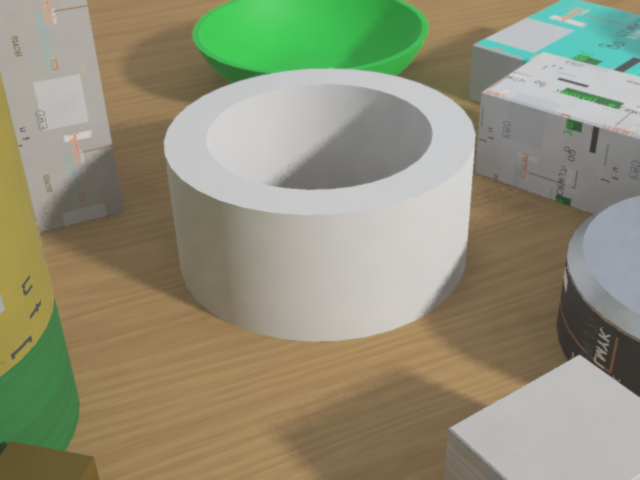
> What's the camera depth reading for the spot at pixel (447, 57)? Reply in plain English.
475 mm or so.
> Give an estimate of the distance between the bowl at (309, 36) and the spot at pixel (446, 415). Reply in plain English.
273 mm
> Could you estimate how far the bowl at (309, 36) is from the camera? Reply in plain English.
It's roughly 480 mm from the lens.
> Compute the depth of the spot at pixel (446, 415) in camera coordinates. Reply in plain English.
Depth: 262 mm.
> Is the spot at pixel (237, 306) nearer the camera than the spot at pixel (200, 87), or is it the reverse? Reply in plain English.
The spot at pixel (237, 306), I think.
